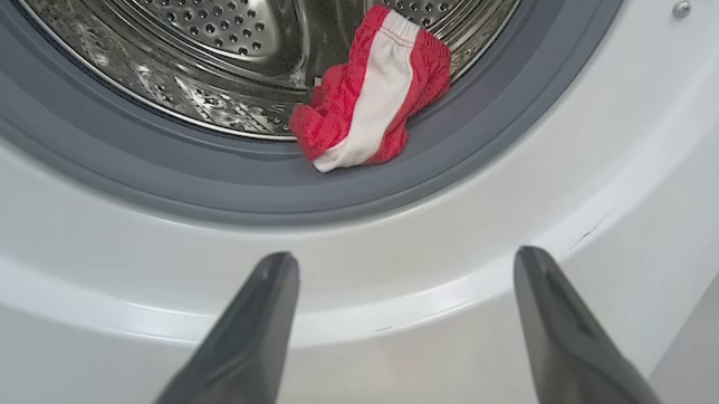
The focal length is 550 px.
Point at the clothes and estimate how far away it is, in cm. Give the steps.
Pixel: (372, 105)
Edge pixels: (319, 170), (423, 29)
Apparent size = √((423 − 319)² + (170 − 29)²) = 175 px
Actual size ≈ 10.5 cm
Depth = focal length × actual size ÷ apparent size = 550 × 10.5 ÷ 175 = 33.0 cm
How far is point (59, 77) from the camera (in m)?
0.27
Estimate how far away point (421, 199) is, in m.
0.31
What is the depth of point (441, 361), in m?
0.36
